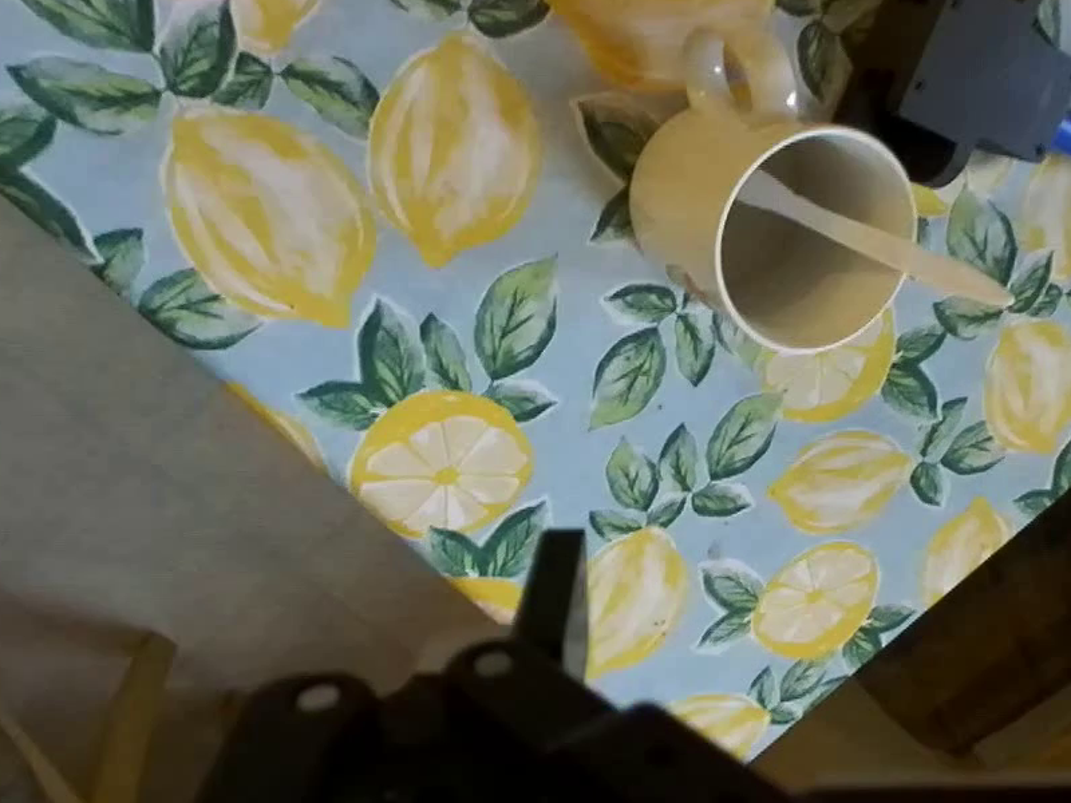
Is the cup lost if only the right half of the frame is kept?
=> no
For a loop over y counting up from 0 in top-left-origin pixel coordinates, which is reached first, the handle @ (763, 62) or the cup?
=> the handle
